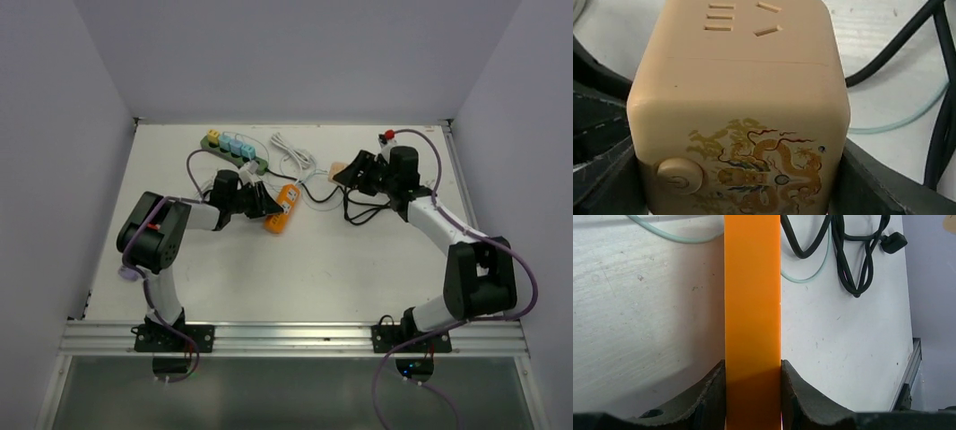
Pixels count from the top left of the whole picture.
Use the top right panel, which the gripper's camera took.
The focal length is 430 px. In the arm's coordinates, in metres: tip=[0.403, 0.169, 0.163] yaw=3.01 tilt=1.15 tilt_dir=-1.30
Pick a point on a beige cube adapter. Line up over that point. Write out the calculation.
Beige cube adapter: pixel (740, 104)
Where the gripper would land: (898, 140)
Gap right in the image ≈ 0.032 m, ignoring height (the point only appears left of the landing spot because of the viewpoint)
Gap up in the image ≈ 0.008 m
Image right, in the arm's axes = (cos(yaw), sin(yaw)) = (cos(3.01), sin(3.01)) = (-0.991, 0.131)
Image up, in the arm's axes = (-sin(yaw), cos(yaw)) = (-0.131, -0.991)
Move = gap right · image right + gap up · image up = 0.032 · (-0.991, 0.131) + 0.008 · (-0.131, -0.991) = (-0.033, -0.004) m
Target = tip + move = (0.403, 0.169) + (-0.033, -0.004) = (0.370, 0.165) m
Distance to move = √((-0.033)² + (-0.004)²) = 0.033 m
Lined up already (within 0.02 m)? 0.033 ≥ 0.02, so no
